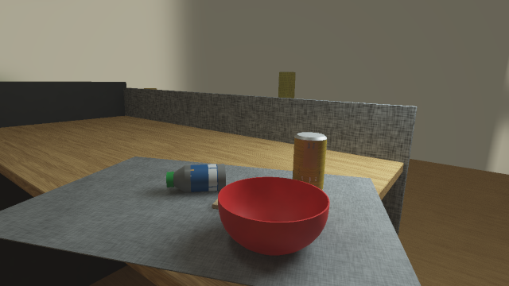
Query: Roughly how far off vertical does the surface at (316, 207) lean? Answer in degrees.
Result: around 17 deg
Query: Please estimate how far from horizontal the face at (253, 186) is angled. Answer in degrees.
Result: around 85 deg
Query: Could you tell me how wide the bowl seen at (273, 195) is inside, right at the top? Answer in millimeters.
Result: around 149 millimetres
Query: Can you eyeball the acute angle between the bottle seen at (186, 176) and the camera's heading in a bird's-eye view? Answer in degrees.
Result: around 78 deg
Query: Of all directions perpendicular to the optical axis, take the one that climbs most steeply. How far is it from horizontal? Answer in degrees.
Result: around 77 deg
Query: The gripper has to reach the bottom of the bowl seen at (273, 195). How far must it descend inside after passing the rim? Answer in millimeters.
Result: around 61 millimetres
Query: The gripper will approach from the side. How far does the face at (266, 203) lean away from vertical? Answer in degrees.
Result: around 34 deg
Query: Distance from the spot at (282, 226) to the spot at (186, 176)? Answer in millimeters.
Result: around 271 millimetres
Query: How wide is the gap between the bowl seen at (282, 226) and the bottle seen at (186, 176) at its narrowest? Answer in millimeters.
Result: around 100 millimetres
